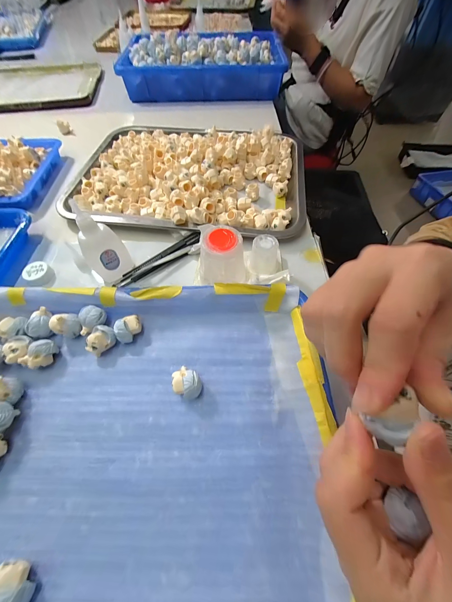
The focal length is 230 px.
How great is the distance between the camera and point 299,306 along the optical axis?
0.773 ft

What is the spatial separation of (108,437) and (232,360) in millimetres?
123

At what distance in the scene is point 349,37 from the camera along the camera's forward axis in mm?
629

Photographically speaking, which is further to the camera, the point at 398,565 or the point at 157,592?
the point at 157,592

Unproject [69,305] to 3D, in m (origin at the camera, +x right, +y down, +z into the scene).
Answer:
(-0.165, 0.005, 0.246)

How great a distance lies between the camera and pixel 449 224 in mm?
259

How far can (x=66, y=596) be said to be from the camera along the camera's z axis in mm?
151

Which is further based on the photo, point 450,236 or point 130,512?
point 450,236

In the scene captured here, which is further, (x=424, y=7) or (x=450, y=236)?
(x=424, y=7)

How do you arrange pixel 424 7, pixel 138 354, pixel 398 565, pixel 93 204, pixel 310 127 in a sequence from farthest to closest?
pixel 424 7, pixel 310 127, pixel 93 204, pixel 138 354, pixel 398 565

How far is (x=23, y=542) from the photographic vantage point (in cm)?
16.7

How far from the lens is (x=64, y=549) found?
6.44 inches

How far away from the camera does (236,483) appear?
183 mm

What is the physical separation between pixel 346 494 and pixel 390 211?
205.6 centimetres

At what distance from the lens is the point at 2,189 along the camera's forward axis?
0.332 metres

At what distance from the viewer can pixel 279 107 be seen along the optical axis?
0.852 metres

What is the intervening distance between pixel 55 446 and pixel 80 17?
5.382 feet

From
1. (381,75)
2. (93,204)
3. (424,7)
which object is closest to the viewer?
(93,204)

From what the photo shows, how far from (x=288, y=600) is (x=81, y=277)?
340 millimetres

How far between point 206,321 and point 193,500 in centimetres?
14.8

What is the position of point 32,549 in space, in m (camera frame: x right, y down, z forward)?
(-0.136, 0.175, 0.165)

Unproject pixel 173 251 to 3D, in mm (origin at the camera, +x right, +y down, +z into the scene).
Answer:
(-68, -64, 300)

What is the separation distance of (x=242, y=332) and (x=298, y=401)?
0.082 metres
